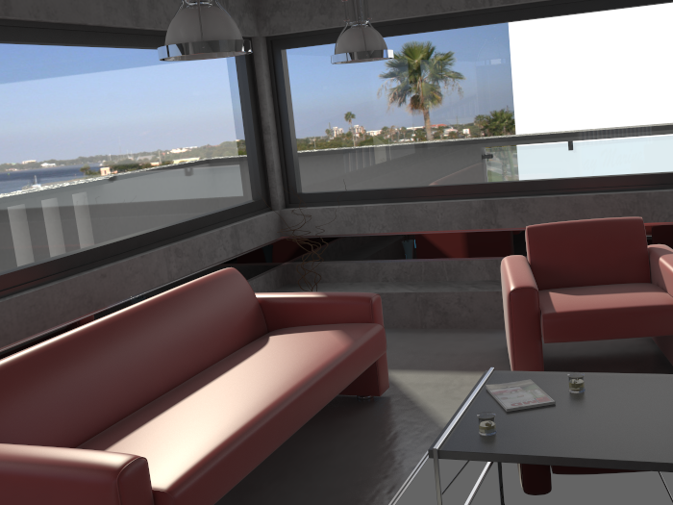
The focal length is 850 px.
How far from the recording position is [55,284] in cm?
504

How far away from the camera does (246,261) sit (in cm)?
702

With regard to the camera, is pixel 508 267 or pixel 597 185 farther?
pixel 597 185

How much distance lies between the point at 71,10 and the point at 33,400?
2.59 meters

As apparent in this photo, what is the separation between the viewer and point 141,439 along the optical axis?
370 cm

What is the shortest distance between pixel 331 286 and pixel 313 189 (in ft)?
2.94

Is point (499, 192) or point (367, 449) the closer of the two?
point (367, 449)

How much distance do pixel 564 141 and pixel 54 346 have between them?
14.1 feet

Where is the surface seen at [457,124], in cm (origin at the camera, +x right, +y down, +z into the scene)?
(99, -105, 697)

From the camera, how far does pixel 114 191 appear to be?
19.0ft

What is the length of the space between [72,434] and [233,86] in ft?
13.2

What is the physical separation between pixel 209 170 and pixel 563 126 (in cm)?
283

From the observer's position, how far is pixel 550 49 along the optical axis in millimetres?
6552

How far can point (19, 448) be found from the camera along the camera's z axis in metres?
3.28

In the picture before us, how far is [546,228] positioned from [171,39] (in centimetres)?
315

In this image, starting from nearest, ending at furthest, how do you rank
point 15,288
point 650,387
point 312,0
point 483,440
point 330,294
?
point 483,440 < point 650,387 < point 15,288 < point 330,294 < point 312,0

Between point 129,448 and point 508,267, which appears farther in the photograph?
point 508,267

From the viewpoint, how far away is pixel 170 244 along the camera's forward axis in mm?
6135

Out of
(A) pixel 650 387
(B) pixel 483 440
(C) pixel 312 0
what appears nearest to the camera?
(B) pixel 483 440

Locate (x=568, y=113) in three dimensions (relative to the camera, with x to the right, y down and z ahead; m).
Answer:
(1.83, -1.09, 6.59)

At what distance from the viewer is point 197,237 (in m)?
6.39

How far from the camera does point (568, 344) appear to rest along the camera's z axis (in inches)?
235

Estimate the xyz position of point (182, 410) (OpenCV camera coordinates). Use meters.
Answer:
(-0.71, 0.73, 4.00)
